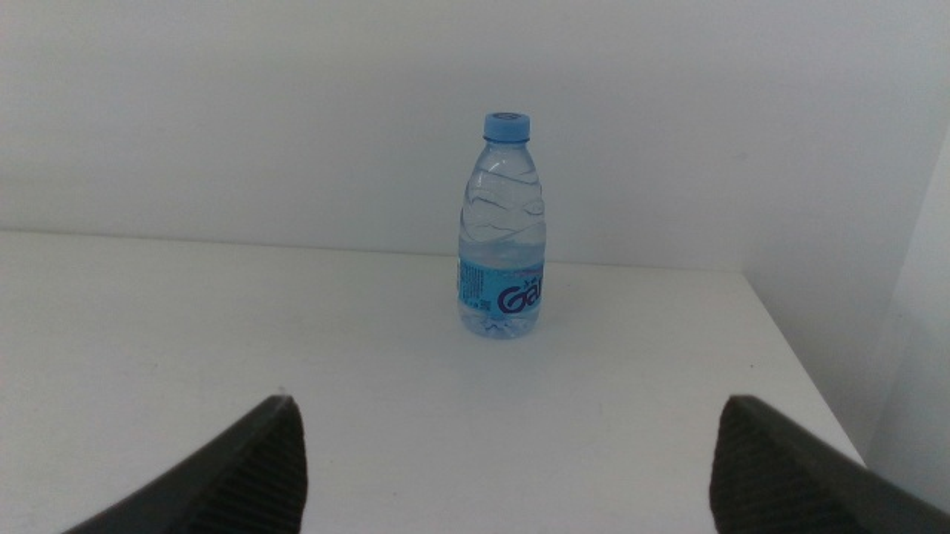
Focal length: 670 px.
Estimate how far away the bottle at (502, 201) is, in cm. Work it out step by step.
Actual size ≈ 16.6 cm
Edges: (498, 337), (506, 113)
Size in the image = √((506 − 498)² + (337 − 113)²) = 224 px
Depth = focal length × actual size ÷ size in the image = 670 × 16.6 ÷ 224 = 49.7 cm
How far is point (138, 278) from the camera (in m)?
0.59
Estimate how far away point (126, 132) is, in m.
0.62
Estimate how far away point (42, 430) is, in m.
0.40
